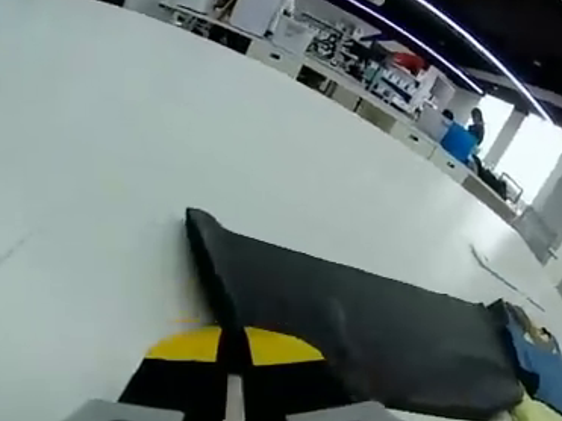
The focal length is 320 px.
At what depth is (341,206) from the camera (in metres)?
0.292

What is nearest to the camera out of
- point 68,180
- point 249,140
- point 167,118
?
point 68,180

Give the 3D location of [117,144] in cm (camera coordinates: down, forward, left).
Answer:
(-4.4, 19.0, 10.8)

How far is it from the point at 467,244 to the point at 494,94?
289.39 inches

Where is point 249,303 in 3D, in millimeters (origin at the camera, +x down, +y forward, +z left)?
(43, 142, 14)

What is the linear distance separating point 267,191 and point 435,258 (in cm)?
20.8

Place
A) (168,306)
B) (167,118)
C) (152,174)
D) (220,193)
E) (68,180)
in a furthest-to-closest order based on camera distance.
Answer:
(167,118), (220,193), (152,174), (68,180), (168,306)

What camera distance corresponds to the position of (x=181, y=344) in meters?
0.094

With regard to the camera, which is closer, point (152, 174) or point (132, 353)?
point (132, 353)

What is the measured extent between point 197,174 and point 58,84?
16.1 centimetres

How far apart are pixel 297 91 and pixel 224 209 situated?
0.592m

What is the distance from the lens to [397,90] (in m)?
5.715

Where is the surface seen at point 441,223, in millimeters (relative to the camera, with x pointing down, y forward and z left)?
(22, 446, -248)

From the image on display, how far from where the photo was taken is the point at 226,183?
0.221 meters

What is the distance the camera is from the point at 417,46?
5.816 metres

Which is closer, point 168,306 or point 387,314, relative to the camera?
point 168,306

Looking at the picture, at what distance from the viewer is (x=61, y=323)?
0.087 m

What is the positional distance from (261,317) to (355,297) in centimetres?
7.3

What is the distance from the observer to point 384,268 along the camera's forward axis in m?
0.238

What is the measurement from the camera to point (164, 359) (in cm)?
8.4

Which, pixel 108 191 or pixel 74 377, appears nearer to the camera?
pixel 74 377

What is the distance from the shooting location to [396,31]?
5.651m

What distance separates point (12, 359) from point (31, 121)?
0.533 ft
